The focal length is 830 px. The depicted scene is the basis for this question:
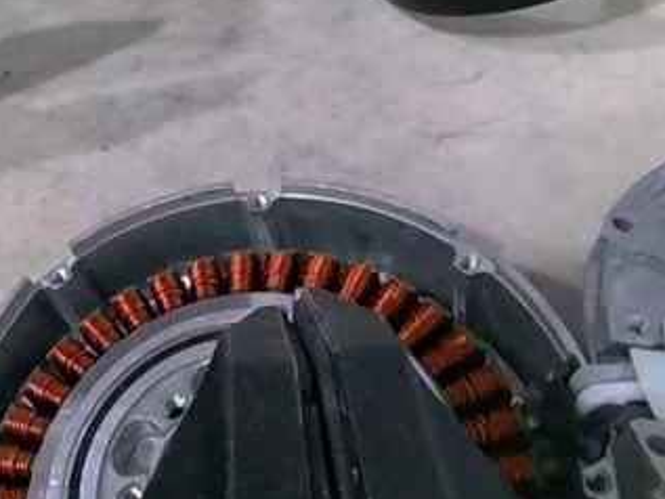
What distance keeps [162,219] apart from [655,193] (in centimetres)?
7.5

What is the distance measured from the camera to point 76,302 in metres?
0.133

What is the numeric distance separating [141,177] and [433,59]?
0.236ft

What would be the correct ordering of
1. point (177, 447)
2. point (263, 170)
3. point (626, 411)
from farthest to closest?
point (263, 170) → point (626, 411) → point (177, 447)

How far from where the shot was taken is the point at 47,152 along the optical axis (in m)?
0.194

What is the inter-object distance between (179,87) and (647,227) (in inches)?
4.65

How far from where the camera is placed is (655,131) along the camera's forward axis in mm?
174

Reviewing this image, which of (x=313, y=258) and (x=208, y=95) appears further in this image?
(x=208, y=95)

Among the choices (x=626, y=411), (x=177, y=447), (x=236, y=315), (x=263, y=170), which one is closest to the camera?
(x=177, y=447)

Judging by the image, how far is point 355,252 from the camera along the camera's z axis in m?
0.134

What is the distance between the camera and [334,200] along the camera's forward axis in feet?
0.430

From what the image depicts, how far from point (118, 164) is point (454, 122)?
76 mm

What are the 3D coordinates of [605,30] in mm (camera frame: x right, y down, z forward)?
(59, -48, 192)

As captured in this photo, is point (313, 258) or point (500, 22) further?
point (500, 22)

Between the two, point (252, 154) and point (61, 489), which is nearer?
point (61, 489)

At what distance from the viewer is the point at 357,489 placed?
64 millimetres

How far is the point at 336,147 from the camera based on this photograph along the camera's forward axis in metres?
0.182

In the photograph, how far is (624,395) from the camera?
10.5 cm

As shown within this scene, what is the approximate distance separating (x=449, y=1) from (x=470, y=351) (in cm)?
8.4

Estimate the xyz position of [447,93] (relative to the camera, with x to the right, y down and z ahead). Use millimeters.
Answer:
(25, -34, 187)

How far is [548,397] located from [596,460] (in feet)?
0.038

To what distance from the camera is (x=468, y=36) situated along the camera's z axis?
7.74 inches

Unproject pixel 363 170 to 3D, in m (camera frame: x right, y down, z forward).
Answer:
(0.006, -0.017, 0.178)
